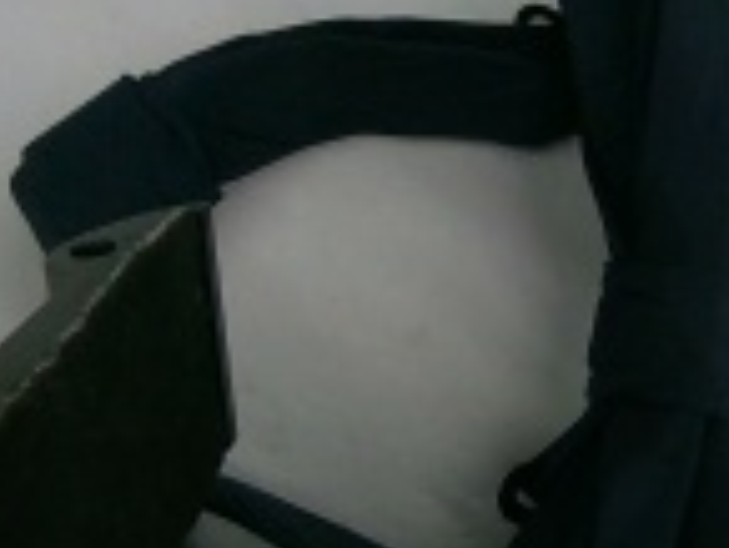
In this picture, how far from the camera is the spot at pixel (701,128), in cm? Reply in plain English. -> Looks like 12.0 cm.
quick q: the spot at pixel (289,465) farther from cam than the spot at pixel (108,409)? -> yes
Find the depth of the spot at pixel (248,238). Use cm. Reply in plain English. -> The spot at pixel (248,238) sits about 15.1 cm away.
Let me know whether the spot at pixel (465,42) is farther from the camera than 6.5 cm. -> yes
